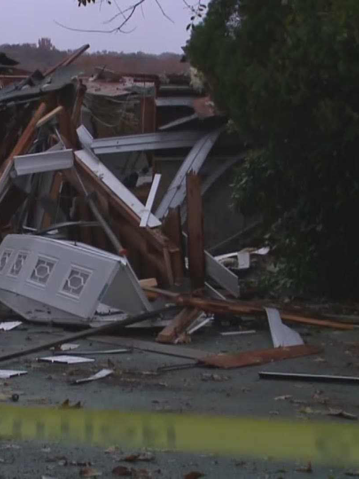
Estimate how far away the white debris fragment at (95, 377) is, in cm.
1665.6
